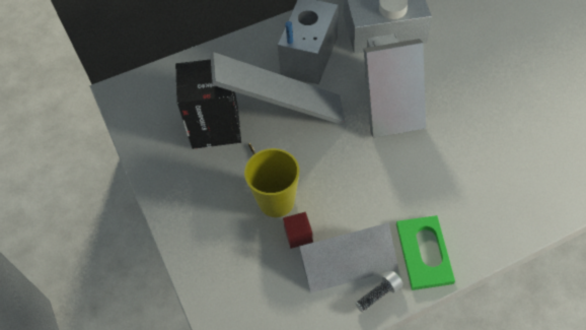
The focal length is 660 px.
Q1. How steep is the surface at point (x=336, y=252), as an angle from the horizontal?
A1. About 39 deg

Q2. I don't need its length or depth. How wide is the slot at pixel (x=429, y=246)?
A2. About 1.1 inches

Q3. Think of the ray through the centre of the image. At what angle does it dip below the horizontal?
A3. About 57 deg

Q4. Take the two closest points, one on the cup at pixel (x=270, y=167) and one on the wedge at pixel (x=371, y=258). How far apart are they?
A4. About 2.5 inches

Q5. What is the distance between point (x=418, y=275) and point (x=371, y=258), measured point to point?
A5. About 2.5 inches

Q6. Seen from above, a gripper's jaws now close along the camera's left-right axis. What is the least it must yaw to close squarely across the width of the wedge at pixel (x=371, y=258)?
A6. About 80 deg

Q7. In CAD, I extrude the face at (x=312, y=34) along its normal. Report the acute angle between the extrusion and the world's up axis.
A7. About 1 deg

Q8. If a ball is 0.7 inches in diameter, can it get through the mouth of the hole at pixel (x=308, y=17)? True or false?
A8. True

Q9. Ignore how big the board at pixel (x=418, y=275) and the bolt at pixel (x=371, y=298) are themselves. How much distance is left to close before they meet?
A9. About 0.4 inches

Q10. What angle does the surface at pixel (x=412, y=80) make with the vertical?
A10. About 28 deg

